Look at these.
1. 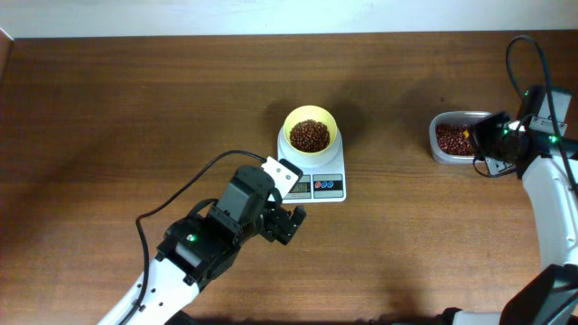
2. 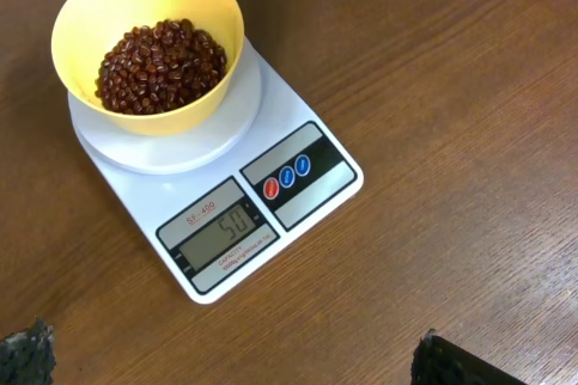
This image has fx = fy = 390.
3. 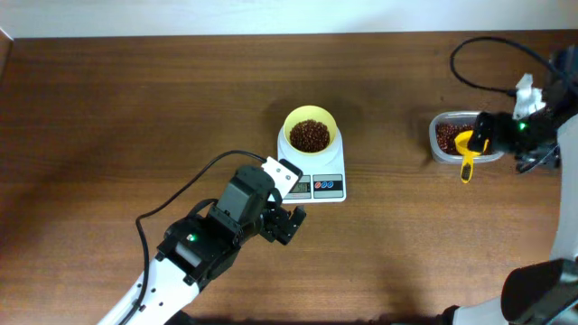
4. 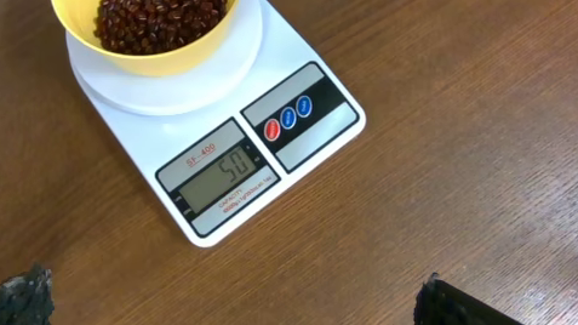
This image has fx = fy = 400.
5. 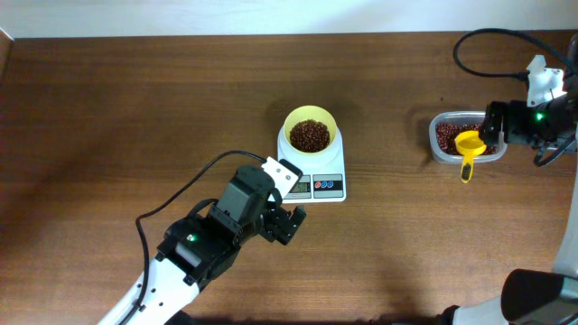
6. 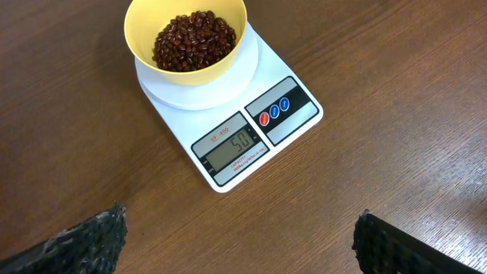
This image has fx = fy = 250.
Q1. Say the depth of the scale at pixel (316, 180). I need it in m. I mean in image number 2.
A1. 0.280 m

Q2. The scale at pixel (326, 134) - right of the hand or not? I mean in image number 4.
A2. yes

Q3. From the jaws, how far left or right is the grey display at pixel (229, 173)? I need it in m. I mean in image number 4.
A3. 0.006 m to the left

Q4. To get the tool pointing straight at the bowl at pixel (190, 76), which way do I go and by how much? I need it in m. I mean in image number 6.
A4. 0.049 m to the left / 0.023 m up

